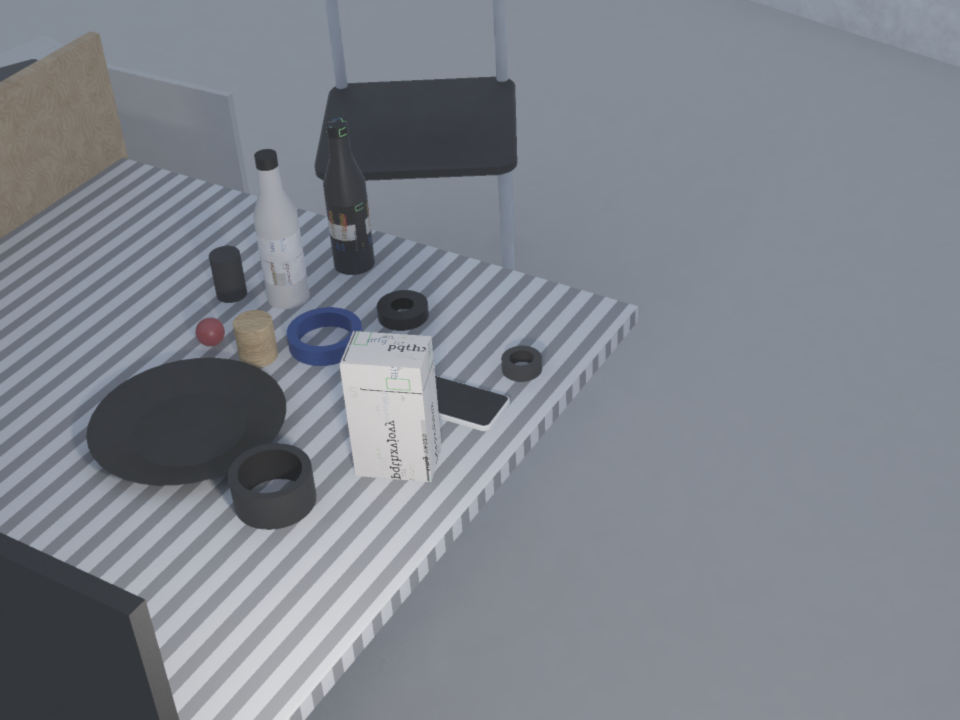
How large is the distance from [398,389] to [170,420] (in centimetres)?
36.1

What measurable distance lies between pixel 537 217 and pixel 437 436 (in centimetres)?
208.0

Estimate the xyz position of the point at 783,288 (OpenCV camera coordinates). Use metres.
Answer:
(0.727, -0.171, 3.444)

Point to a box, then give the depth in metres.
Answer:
(391,405), 1.656 metres

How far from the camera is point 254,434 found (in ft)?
5.885

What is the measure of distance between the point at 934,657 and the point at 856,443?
576mm

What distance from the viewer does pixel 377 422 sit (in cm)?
167.6

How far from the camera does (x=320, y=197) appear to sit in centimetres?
389.5

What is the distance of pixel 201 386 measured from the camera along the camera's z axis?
1.881 meters

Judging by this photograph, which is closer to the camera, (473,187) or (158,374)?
(158,374)

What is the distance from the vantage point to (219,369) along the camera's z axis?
74.56 inches

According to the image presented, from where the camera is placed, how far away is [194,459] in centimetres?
177.1

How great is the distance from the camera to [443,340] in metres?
1.945

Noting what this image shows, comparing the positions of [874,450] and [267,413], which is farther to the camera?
[874,450]

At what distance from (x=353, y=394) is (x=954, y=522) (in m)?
1.584

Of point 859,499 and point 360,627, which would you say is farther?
point 859,499

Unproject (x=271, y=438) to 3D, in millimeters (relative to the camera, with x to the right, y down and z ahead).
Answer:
(-256, 97, 1769)

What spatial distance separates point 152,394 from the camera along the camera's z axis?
1870 mm
